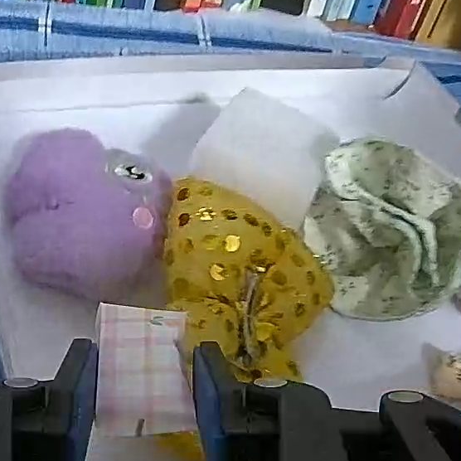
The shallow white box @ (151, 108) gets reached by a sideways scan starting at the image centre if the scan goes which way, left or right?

left

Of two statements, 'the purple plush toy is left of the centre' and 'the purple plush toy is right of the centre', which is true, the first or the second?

the first

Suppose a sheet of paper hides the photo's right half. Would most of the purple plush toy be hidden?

no

